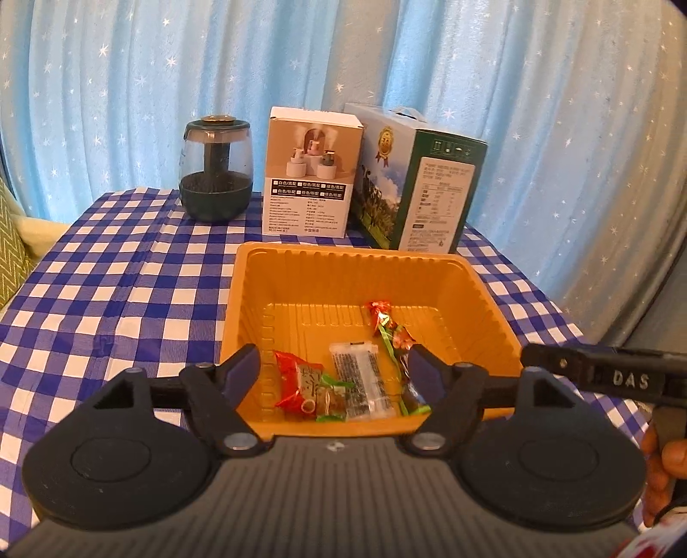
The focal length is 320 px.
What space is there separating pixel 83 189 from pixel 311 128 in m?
0.881

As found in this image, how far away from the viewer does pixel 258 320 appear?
1.055 ft

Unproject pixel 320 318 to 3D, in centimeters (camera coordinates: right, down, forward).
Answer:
(-1.6, 5.2, 35.9)

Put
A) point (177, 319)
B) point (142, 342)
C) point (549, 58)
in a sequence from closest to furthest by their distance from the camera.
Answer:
point (142, 342) → point (177, 319) → point (549, 58)

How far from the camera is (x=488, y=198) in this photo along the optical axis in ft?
2.590

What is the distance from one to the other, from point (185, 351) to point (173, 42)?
2.410ft

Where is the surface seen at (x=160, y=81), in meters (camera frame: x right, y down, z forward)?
(-0.442, -0.482, 0.617)

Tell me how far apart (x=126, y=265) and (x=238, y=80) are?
0.501 meters

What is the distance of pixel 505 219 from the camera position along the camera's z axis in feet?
2.641

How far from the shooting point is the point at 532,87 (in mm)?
597

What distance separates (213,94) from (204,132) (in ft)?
1.009

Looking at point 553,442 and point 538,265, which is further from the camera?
point 538,265

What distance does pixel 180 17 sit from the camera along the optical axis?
520 mm

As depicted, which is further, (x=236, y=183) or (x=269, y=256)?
(x=236, y=183)

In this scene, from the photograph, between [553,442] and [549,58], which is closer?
[553,442]

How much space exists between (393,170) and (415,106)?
1.191 ft

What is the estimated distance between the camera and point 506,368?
0.906ft

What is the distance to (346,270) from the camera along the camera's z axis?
36.2 cm

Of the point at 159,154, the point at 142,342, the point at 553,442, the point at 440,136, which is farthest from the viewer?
the point at 159,154

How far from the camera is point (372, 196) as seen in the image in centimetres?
49.1

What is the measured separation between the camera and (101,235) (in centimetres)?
42.3

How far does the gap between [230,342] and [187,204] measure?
33.9 cm

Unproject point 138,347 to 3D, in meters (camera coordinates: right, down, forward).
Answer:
(-0.202, 0.078, 0.278)
